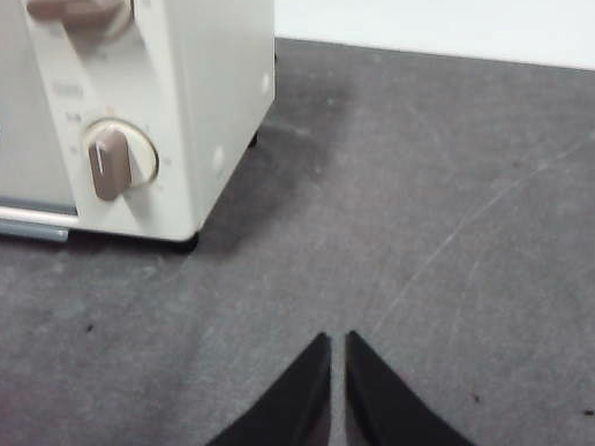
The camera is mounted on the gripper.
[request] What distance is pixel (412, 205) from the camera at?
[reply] 368 mm
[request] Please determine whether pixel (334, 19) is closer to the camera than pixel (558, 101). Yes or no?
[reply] No
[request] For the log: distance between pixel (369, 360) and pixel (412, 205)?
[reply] 277 mm
